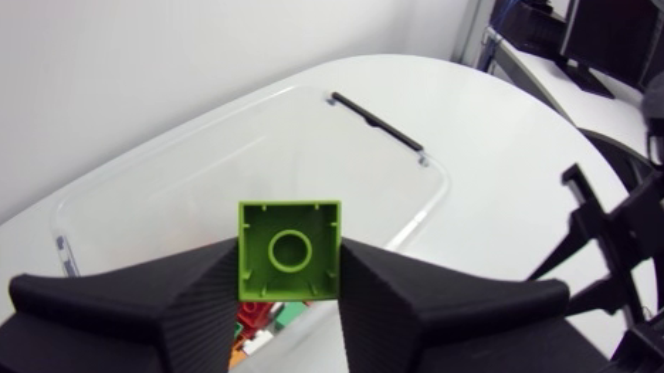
What is the distance between the camera and point x=325, y=241? -> 0.103 metres
please estimate depth for the green brick at pixel x=290, y=250 -> 0.101 metres
dist the green brick at pixel x=290, y=250 to point x=68, y=36? -> 0.430 metres
How far off is point x=512, y=13 from whoever took this picture? -> 1.031 metres
Give me the depth of point x=369, y=359. -> 0.068 metres
So which is further, point x=117, y=10 or point x=155, y=17? -> point x=155, y=17
